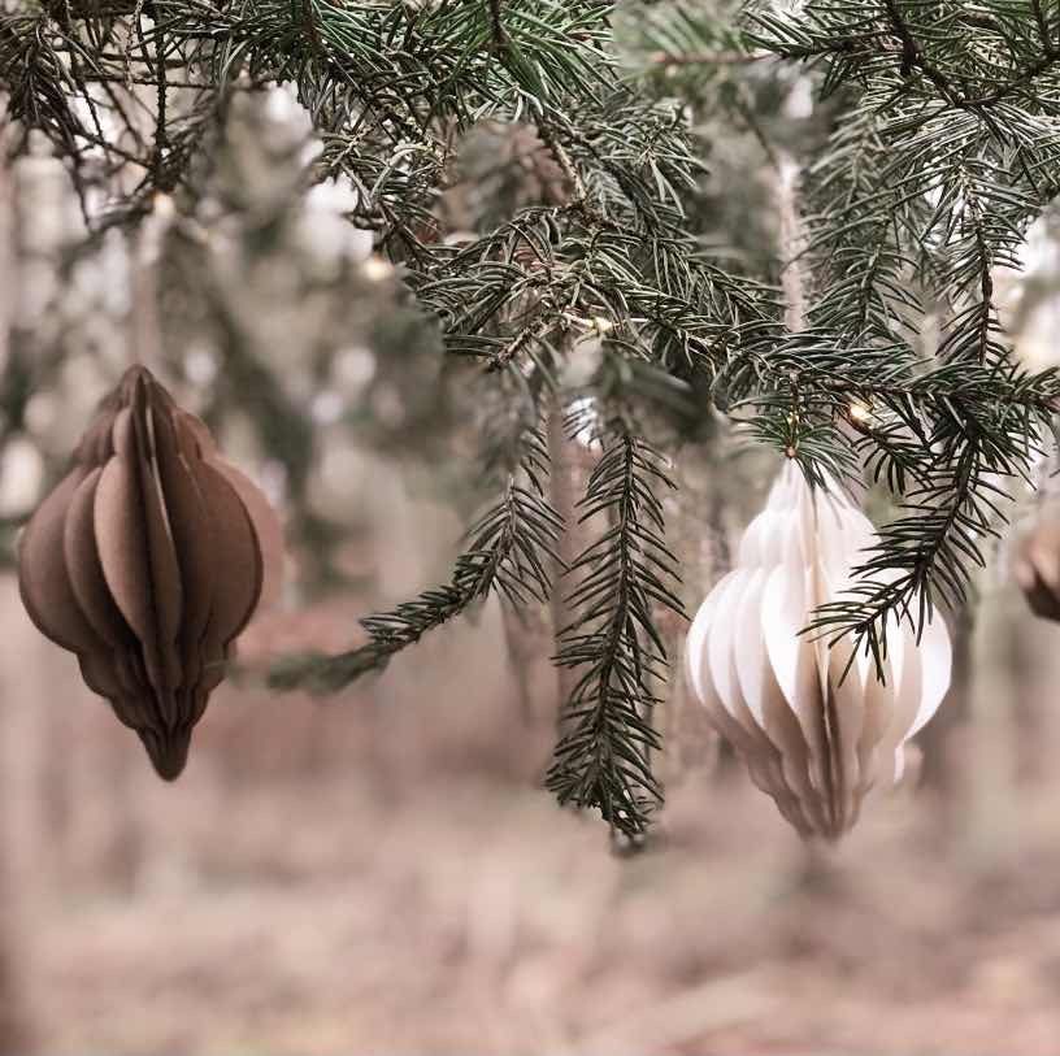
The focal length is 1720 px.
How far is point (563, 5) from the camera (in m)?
0.43
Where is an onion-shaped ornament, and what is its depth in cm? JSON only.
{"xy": [151, 565], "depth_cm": 47.6}
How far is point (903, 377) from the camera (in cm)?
41.9
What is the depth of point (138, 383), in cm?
48.8
